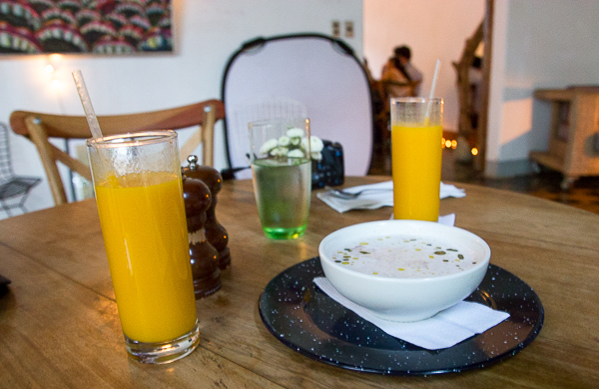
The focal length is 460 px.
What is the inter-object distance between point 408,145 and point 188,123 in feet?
3.47

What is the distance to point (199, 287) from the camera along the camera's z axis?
0.63 metres

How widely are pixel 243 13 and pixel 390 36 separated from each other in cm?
639

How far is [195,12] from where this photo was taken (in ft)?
9.28

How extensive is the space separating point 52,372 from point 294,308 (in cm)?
26

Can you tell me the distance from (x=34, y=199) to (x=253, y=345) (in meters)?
2.69

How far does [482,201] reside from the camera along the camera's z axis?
1.04 meters

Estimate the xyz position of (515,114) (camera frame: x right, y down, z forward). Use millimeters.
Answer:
(1921, -710, 4105)

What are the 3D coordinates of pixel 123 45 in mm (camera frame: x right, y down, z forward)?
(-1012, -854, 2652)

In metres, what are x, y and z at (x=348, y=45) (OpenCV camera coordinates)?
(0.35, -1.04, 3.23)

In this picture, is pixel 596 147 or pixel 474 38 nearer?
pixel 596 147

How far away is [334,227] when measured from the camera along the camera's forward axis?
901 mm

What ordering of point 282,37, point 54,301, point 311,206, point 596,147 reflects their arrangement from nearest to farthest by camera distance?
1. point 54,301
2. point 311,206
3. point 282,37
4. point 596,147

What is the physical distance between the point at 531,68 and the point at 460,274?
420 cm

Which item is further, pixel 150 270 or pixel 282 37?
pixel 282 37

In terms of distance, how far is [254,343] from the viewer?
20.1 inches

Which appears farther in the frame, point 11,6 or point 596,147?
point 596,147

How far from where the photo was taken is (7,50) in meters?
2.45

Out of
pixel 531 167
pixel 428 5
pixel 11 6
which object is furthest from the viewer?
pixel 428 5

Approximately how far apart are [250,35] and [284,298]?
2.68 meters

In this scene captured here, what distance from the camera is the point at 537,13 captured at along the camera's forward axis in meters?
3.91

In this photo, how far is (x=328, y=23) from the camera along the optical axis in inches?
125

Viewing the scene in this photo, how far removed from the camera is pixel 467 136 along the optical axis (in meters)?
5.27
